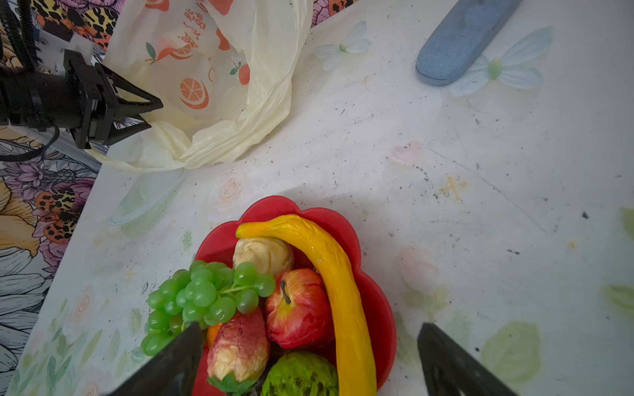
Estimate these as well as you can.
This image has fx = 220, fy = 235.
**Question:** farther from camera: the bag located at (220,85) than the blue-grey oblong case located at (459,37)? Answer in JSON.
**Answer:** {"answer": true}

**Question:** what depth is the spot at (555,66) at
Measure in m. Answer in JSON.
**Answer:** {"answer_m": 0.238}

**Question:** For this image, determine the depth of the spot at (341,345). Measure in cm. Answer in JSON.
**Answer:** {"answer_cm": 16.1}

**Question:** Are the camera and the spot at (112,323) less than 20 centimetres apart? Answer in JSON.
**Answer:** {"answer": false}

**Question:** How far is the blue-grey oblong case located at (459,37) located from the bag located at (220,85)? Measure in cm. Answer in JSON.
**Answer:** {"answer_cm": 45.2}

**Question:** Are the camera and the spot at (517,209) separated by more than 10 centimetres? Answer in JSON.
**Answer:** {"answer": true}

